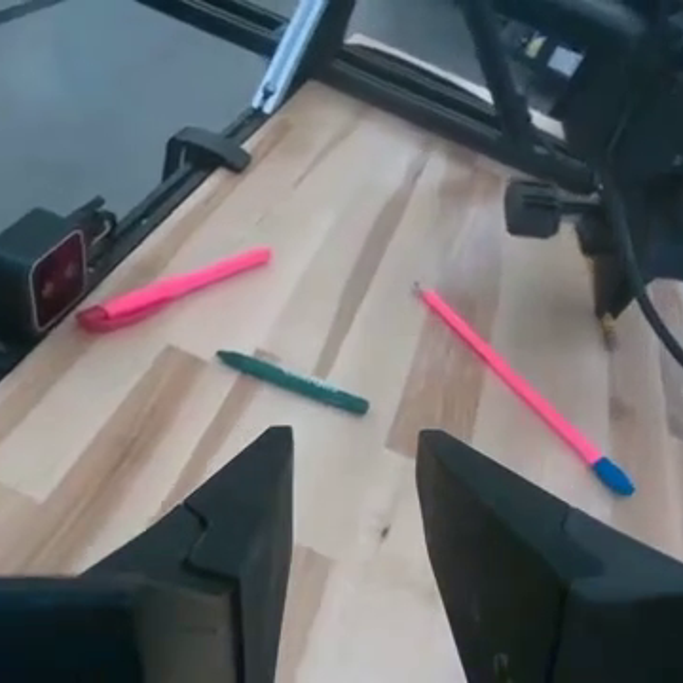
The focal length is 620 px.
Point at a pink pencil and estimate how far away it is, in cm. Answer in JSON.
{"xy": [604, 465], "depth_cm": 36.2}
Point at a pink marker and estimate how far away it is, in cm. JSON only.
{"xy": [143, 302], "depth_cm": 34.4}
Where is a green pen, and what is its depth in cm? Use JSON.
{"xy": [241, 361], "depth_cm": 34.2}
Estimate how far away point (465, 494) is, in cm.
8.2
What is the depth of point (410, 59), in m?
0.696
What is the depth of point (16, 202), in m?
1.663
